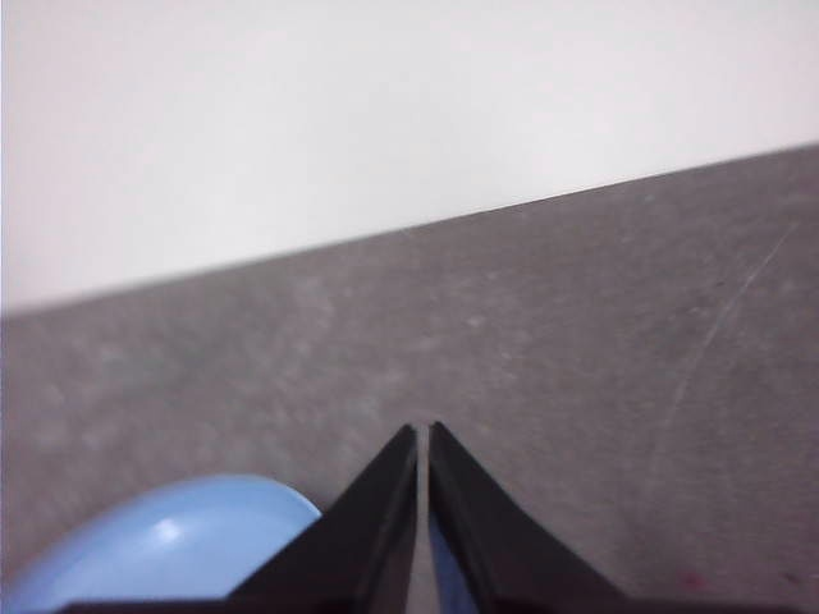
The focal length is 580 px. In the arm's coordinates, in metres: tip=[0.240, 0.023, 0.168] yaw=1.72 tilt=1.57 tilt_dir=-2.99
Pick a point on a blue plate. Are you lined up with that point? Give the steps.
Blue plate: at (192, 537)
Where the gripper would land if lowered straight down: below the picture
Offset right in the picture ≈ -0.173 m
Offset up in the picture ≈ 0.151 m
Picture right, in the arm's axes = (cos(yaw), sin(yaw)) = (cos(1.72), sin(1.72)) = (-0.149, 0.989)
Picture up, in the arm's axes = (-sin(yaw), cos(yaw)) = (-0.989, -0.149)
Move = offset right × picture right + offset up × picture up = -0.173 × (-0.149, 0.989) + 0.151 × (-0.989, -0.149) = (-0.124, -0.194) m
Target = tip + move = (0.240, 0.023) + (-0.124, -0.194) = (0.116, -0.171) m
Distance to move = √((-0.124)² + (-0.194)²) = 0.230 m
Lined up (within 0.02 m)? 0.230 ≥ 0.02, so no
